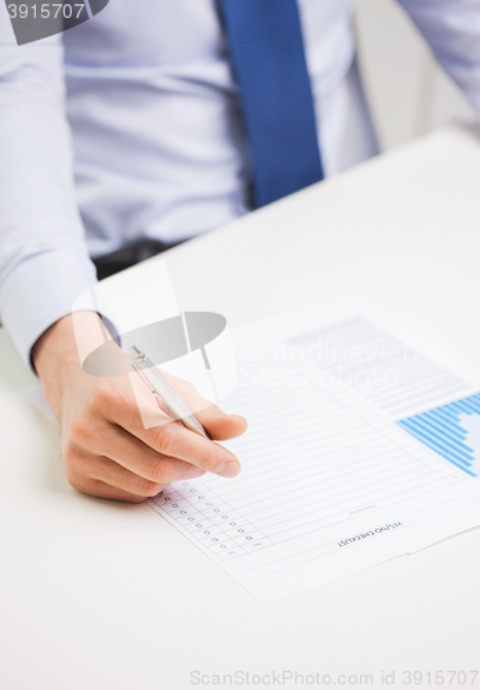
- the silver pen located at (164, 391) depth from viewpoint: 75.0 cm.
